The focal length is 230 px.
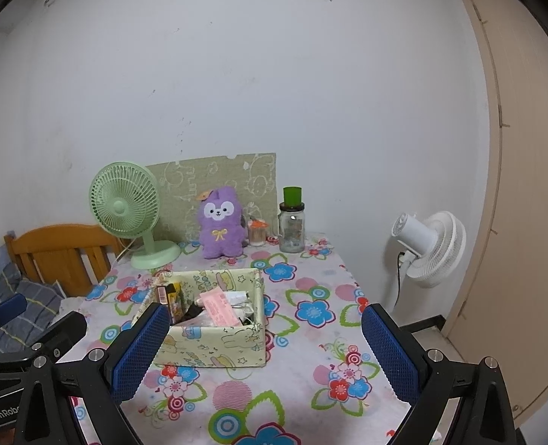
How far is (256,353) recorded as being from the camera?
0.294 metres

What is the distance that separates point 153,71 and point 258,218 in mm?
632

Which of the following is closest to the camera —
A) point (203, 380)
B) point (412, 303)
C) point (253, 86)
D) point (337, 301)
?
point (203, 380)

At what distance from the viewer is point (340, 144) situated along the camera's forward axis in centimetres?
72.2

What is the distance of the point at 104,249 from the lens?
2.433 ft

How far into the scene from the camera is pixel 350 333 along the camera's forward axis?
367 mm

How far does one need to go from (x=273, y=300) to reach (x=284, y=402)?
9.43 inches

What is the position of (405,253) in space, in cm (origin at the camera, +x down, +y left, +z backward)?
(10.1, -45.7, -71.0)

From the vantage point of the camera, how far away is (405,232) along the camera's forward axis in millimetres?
665

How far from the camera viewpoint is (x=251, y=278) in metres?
0.415

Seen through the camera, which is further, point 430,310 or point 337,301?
point 430,310

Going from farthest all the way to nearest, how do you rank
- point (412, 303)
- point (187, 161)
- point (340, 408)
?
point (412, 303) → point (187, 161) → point (340, 408)

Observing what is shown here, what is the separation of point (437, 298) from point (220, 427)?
1.302 m

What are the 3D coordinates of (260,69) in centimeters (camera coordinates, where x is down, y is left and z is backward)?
(-48.6, 3.6, -61.8)

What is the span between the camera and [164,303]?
13.87 inches

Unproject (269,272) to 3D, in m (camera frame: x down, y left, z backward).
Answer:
(0.126, 0.012, -0.581)

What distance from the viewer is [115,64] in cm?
53.1

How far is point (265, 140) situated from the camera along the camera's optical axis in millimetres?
699

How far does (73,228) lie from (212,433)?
901 millimetres

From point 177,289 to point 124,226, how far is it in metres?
0.272

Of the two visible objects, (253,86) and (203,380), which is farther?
(253,86)

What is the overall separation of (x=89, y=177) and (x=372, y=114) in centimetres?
104.5
